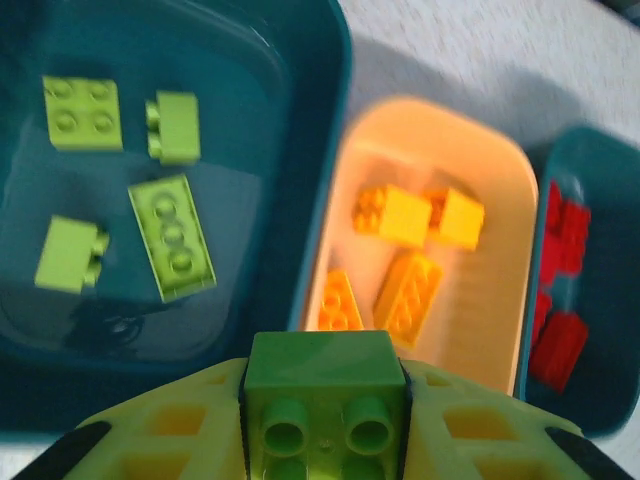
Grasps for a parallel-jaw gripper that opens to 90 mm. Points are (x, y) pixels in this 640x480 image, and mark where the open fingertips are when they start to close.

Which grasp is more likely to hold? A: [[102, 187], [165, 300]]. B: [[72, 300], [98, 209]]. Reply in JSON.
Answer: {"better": "B", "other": "slips"}

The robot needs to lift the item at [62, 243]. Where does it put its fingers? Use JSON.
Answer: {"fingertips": [[26, 243], [125, 262]]}

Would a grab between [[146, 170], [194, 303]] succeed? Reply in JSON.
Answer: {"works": false, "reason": "blocked"}

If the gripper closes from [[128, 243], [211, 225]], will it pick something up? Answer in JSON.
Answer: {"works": true}

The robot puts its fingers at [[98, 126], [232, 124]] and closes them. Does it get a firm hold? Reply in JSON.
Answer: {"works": true}

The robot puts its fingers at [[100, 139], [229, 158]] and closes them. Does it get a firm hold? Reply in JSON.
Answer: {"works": true}

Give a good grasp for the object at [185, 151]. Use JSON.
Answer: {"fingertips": [[124, 133], [210, 138]]}

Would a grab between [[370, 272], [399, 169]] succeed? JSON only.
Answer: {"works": true}

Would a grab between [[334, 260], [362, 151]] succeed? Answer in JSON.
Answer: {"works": false, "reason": "slips"}

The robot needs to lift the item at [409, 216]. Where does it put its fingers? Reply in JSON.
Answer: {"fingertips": [[373, 256], [391, 182]]}

